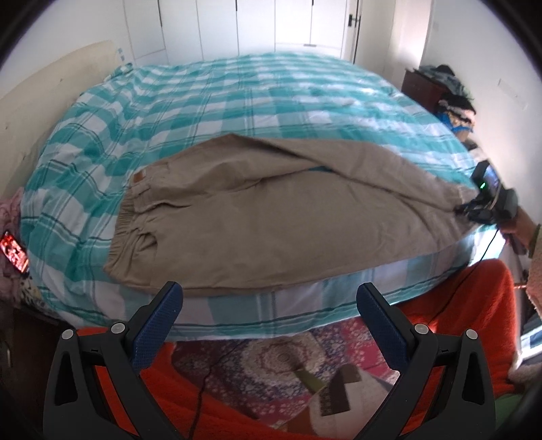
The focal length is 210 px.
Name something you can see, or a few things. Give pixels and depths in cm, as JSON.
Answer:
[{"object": "bed", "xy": [237, 101], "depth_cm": 68.1}]

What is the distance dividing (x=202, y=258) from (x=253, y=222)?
106 millimetres

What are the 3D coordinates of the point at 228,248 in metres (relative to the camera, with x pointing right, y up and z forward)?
(-0.063, -0.038, 0.321)

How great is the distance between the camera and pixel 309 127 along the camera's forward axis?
22.13 inches

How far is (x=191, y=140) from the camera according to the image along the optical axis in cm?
54.0

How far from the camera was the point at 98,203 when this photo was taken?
16.16 inches

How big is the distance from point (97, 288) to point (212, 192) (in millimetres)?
309

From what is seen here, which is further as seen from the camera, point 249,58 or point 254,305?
point 249,58

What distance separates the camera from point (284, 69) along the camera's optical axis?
36.82 inches

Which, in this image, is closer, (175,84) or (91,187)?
(91,187)

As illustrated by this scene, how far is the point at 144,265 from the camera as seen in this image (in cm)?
28.7

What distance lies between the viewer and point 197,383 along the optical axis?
55.2 centimetres

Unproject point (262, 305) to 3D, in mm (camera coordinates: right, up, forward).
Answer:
(-10, -123, 300)

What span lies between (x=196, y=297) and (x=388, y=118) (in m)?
0.837

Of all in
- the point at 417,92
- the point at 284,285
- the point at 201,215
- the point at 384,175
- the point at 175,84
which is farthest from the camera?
the point at 417,92

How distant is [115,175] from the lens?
0.487m

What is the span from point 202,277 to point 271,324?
0.138 m

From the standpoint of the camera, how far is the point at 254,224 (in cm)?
35.3
